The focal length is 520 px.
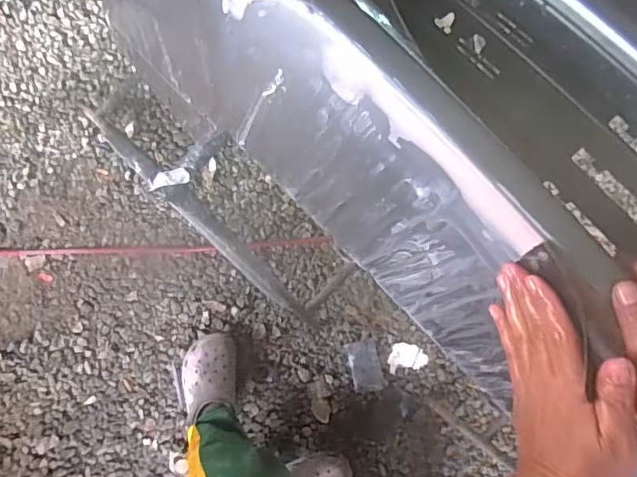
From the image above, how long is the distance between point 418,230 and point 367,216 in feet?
0.186

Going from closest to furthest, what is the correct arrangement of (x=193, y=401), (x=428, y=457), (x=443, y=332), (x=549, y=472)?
(x=549, y=472) → (x=443, y=332) → (x=193, y=401) → (x=428, y=457)

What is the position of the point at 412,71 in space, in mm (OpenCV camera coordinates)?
(71, -130, 405)

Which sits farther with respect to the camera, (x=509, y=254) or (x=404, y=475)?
(x=404, y=475)

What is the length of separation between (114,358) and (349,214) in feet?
2.867

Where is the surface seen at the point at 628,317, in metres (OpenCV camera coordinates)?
(0.213, 0.054, 0.388)

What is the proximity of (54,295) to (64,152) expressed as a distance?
0.361 meters

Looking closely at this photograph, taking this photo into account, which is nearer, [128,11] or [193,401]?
[128,11]

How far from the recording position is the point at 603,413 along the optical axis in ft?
1.236

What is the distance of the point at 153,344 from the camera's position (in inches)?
47.11

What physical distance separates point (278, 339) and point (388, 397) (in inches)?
11.62

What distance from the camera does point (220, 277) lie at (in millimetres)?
1246

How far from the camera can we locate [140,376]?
46.60 inches

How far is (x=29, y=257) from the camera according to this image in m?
1.193

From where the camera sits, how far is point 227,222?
1268mm

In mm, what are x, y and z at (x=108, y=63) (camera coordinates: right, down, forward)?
(-546, -456, 1285)

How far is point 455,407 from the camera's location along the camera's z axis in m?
1.282

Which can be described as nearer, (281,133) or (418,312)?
(281,133)

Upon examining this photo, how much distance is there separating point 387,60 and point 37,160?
1129 millimetres

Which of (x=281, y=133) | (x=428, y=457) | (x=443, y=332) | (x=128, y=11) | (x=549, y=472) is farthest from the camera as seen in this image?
(x=428, y=457)

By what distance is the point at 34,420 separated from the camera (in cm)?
113.3

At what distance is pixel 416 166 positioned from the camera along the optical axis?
437 millimetres

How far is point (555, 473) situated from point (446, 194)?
0.708ft
